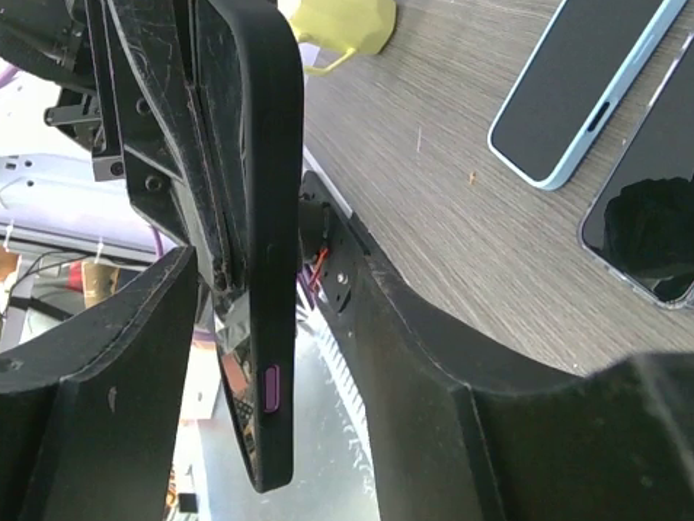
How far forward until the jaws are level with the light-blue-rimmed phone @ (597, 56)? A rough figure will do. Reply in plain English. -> Projected onto the approach axis, the distance from the fingertips to the light-blue-rimmed phone @ (597, 56) comes to 187 mm.
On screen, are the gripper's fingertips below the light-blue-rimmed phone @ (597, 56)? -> Yes.
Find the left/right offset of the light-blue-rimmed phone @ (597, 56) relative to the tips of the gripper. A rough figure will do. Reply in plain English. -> Relative to the jaws, the side-to-side position of the light-blue-rimmed phone @ (597, 56) is 182 mm right.
